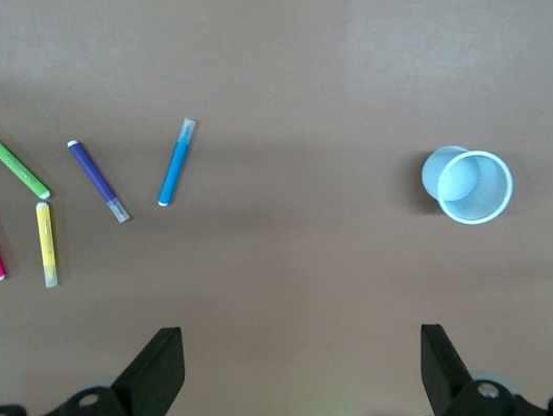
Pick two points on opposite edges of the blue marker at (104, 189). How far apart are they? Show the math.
Real size ~ 13.0 cm
Edges: (71, 141), (125, 219)
Size in pixels = sqrt((125 - 71)**2 + (219 - 141)**2) = 95 px
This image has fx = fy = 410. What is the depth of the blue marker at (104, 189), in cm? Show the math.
Distance = focal length * real size / size in pixels = 410 * 13.0 / 95 = 56.1 cm
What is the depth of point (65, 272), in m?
0.613
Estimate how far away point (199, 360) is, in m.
0.646
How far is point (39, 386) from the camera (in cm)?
66.1
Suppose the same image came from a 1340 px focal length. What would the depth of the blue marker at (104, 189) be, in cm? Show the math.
Distance = focal length * real size / size in pixels = 1340 * 13.0 / 95 = 183.4 cm
